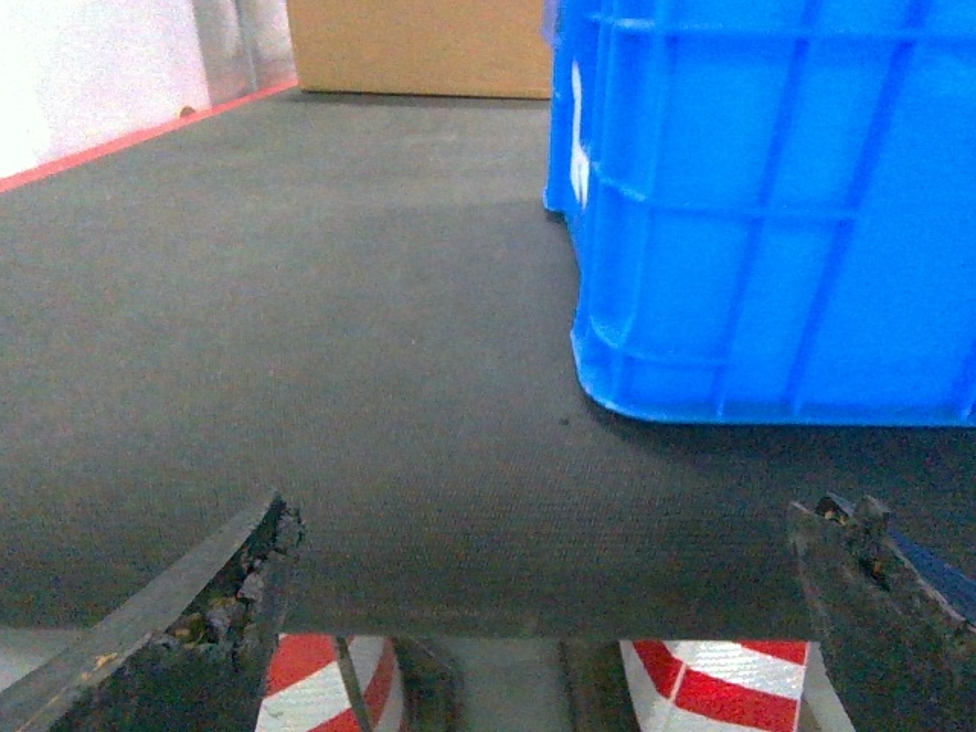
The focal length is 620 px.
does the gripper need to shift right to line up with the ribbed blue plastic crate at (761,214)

Yes

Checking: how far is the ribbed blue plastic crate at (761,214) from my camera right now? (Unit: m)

0.191 meters.

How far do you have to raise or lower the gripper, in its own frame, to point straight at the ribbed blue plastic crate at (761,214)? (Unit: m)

About 0.018 meters up.

